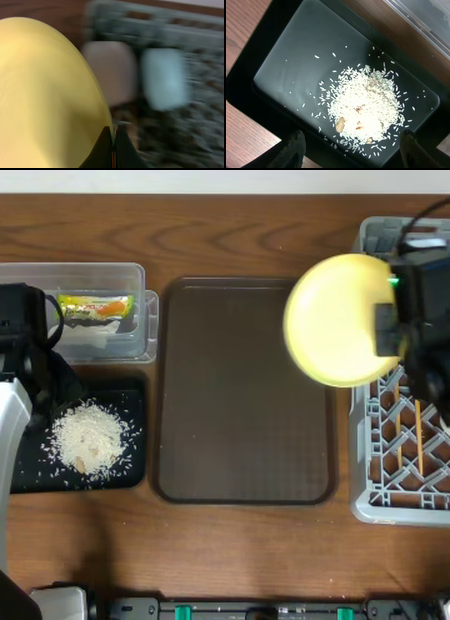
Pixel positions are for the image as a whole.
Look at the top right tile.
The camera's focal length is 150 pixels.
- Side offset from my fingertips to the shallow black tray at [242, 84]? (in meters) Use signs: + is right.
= -0.156
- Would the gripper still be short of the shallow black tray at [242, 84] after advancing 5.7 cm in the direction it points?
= yes
